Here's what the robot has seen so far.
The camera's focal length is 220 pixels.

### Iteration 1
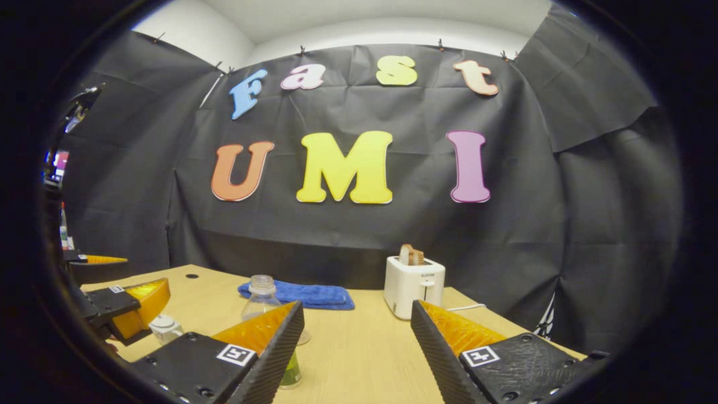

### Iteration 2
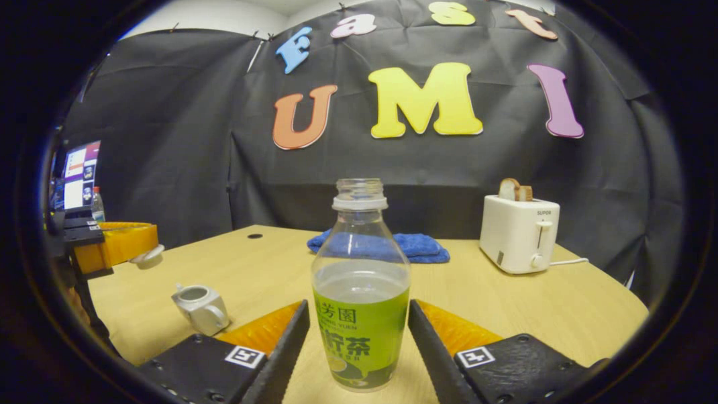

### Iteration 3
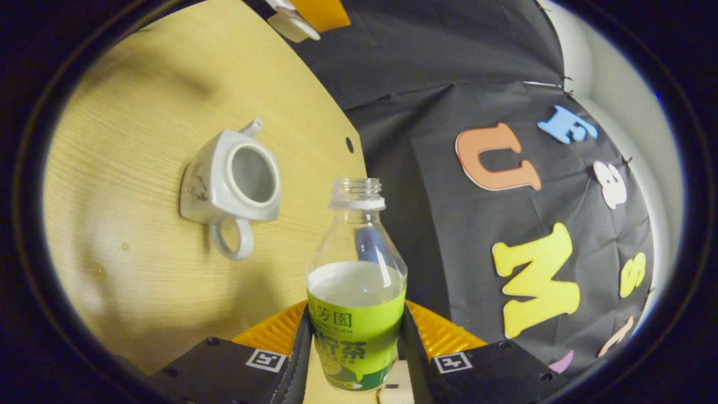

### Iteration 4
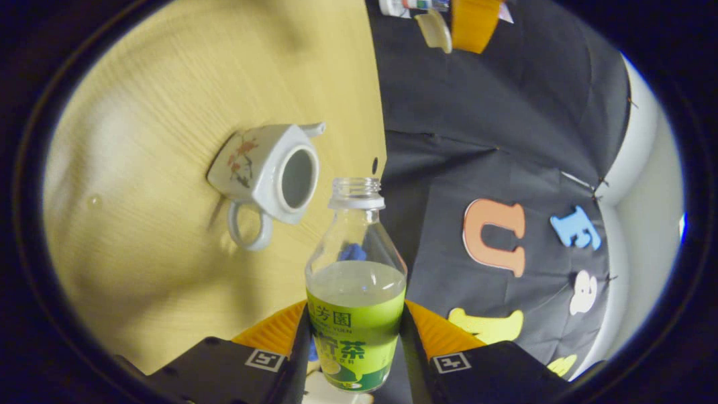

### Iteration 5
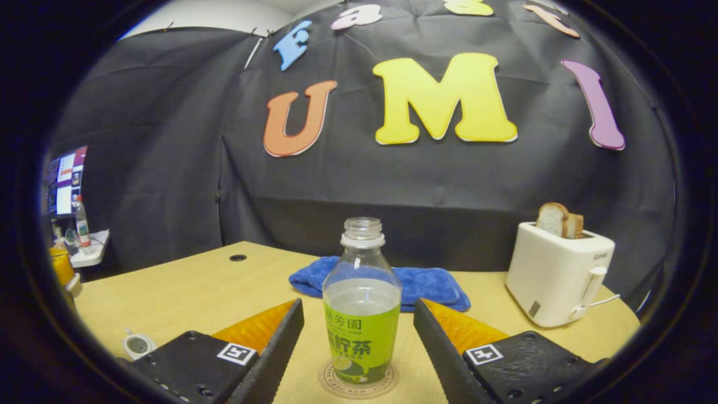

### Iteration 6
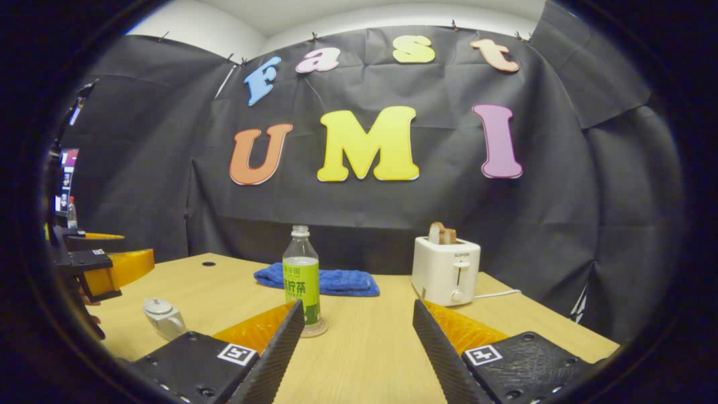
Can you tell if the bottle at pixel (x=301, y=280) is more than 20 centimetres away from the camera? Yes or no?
Yes.
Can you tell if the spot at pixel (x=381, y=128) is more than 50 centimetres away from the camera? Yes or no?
Yes.
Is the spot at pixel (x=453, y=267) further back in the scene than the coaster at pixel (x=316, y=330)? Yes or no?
Yes.
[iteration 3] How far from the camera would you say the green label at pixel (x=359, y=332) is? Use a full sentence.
The depth of the green label at pixel (x=359, y=332) is 9.7 centimetres.
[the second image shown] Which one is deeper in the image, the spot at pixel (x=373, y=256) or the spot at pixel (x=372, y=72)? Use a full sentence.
Comparing the spot at pixel (x=373, y=256) and the spot at pixel (x=372, y=72), the more distant object is the spot at pixel (x=372, y=72).
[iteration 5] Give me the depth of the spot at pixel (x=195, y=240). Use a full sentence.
Judging by eye, the spot at pixel (x=195, y=240) is 81.5 centimetres from the camera.
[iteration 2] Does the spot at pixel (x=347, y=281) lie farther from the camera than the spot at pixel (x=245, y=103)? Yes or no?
No.
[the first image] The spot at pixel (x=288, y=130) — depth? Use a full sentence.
The distance from the camera to the spot at pixel (x=288, y=130) is 90.0 centimetres.
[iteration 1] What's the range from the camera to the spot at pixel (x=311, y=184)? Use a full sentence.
From where the picture was taken, the spot at pixel (x=311, y=184) is about 80.9 centimetres away.
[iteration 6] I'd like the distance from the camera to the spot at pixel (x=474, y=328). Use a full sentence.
The spot at pixel (x=474, y=328) lies at roughly 8.6 centimetres from the camera.
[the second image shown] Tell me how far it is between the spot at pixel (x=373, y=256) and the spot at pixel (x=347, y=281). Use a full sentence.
The distance from the spot at pixel (x=373, y=256) to the spot at pixel (x=347, y=281) is 2.2 centimetres.
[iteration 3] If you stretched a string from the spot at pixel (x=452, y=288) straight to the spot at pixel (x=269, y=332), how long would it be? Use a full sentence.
Measured in 3D, the distance from the spot at pixel (x=452, y=288) to the spot at pixel (x=269, y=332) is 58.1 centimetres.
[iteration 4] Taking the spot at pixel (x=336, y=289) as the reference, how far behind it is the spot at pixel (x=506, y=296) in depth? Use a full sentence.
Measured from the camera, the spot at pixel (x=506, y=296) sits behind the spot at pixel (x=336, y=289) by 45.6 centimetres.
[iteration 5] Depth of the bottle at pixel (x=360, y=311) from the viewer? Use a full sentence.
The depth of the bottle at pixel (x=360, y=311) is 12.6 centimetres.
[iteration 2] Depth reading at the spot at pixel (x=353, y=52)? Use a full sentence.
The image puts the spot at pixel (x=353, y=52) at a depth of 73.3 centimetres.
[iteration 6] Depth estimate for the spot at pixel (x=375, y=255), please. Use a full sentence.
Seen from the camera, the spot at pixel (x=375, y=255) lies at a depth of 69.4 centimetres.
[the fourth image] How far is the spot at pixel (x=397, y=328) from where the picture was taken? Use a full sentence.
From the lens, the spot at pixel (x=397, y=328) is about 10.9 centimetres away.
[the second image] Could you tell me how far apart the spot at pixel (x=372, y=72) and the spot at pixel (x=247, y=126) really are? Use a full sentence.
In the real scene, the spot at pixel (x=372, y=72) and the spot at pixel (x=247, y=126) are separated by 75.3 centimetres, point to point.
